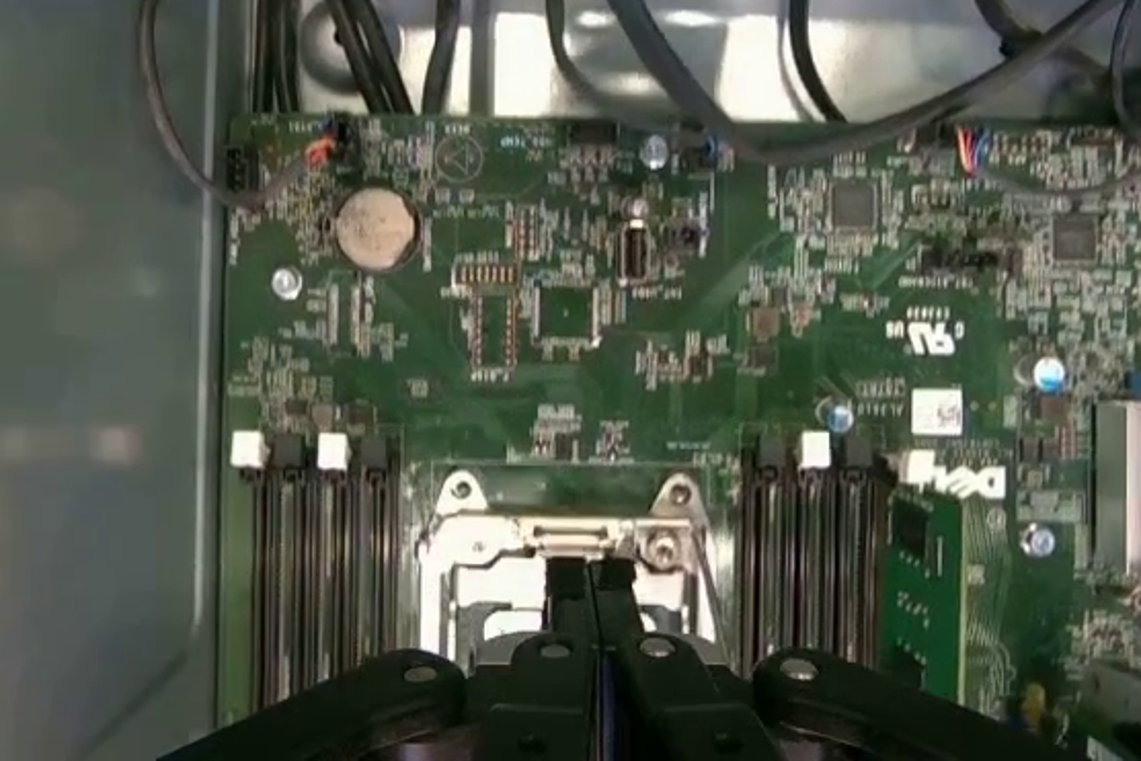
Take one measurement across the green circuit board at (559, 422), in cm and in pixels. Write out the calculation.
True span ≈ 22.4 cm
Endpoints: (225, 417), (1093, 430)
Span in pixels = √((1093 − 225)² + (430 − 417)²) = 868 px
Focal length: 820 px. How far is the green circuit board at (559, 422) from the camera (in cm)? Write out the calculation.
Depth = focal length × true span ÷ span in pixels = 820 × 22.4 ÷ 868 = 21.2 cm
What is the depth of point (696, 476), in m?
0.209
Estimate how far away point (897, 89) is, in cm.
22.4
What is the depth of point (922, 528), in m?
0.185
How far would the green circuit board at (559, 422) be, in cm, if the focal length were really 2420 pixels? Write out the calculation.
Depth = focal length × true span ÷ span in pixels = 2420 × 22.4 ÷ 868 = 62.5 cm
